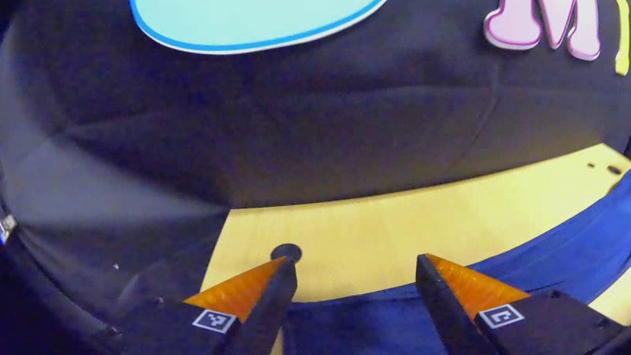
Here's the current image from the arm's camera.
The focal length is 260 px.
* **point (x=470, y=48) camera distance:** 221 millimeters
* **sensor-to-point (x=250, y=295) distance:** 106 millimeters
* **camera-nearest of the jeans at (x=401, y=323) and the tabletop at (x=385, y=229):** The jeans
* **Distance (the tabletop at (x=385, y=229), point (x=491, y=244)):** 182 millimeters
